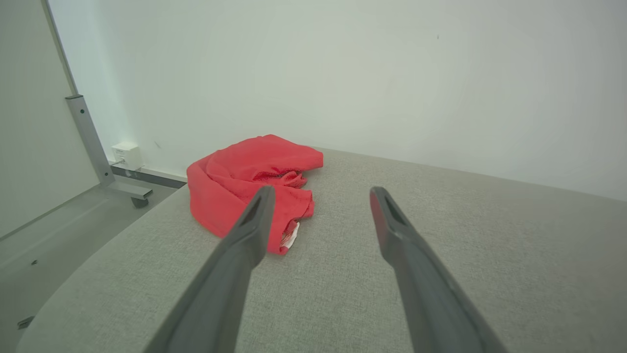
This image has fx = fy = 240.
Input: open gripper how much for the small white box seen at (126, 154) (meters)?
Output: 0.10 meters
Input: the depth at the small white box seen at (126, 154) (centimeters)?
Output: 87 centimeters
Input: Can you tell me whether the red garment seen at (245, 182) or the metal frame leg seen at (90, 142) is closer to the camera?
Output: The red garment
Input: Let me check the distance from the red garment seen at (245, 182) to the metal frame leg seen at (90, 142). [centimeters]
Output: 80 centimeters
